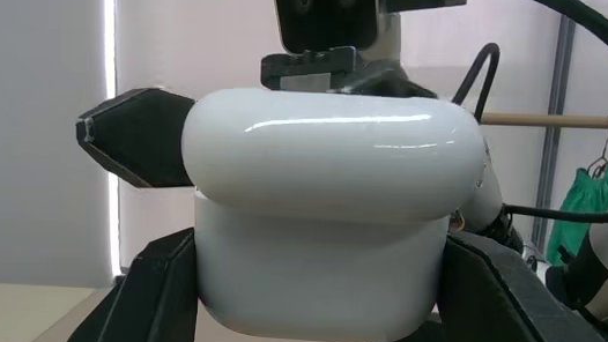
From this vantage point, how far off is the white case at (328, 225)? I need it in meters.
0.087 m
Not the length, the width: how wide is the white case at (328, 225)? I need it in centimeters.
4.9 cm
